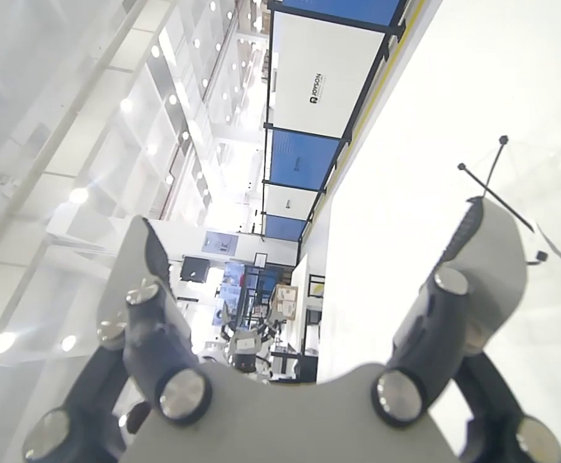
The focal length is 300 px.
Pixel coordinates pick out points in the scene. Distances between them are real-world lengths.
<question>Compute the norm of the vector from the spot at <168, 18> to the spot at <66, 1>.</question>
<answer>Approximately 58.0 in.</answer>
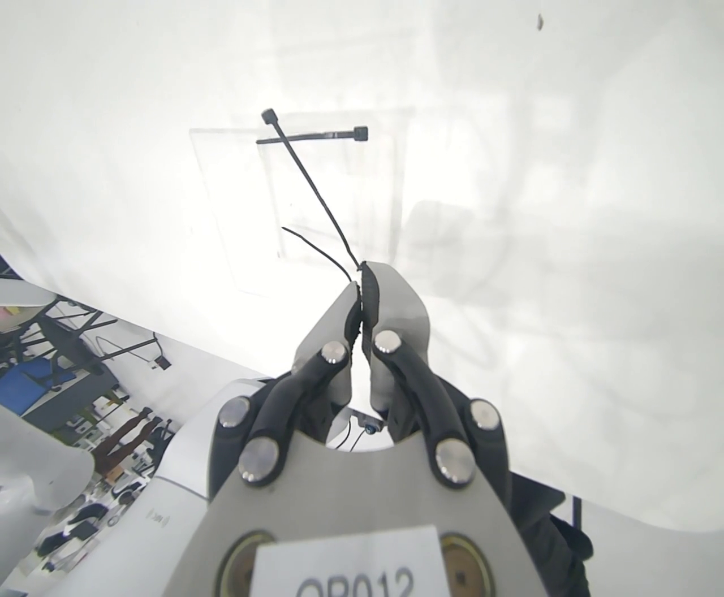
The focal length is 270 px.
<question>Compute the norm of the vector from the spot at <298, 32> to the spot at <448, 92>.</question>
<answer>Approximately 3.1 in.</answer>
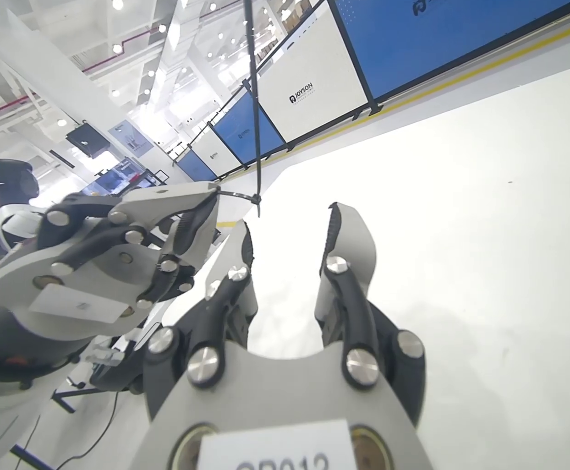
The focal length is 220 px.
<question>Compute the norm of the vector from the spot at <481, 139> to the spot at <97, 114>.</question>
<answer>Approximately 223.8 in.</answer>
